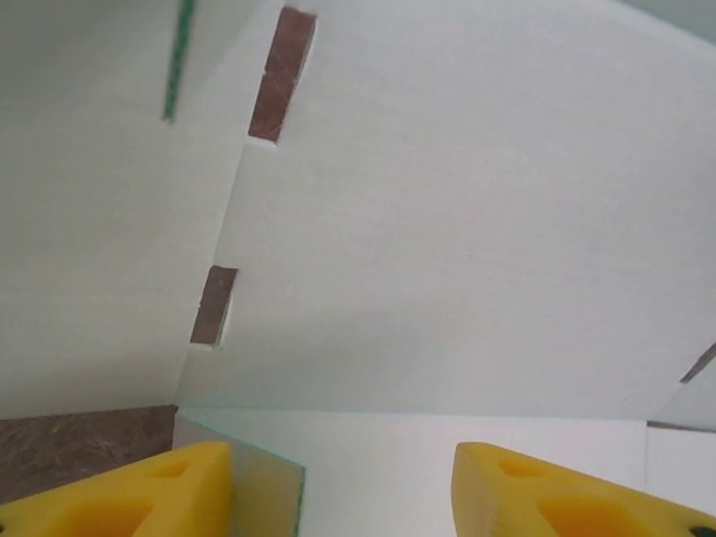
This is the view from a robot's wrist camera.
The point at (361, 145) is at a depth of 0.095m.
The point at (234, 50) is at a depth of 0.080m.
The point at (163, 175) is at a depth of 0.089m.
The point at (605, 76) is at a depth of 0.099m.
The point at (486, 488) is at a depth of 0.076m.
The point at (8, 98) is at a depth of 0.075m.
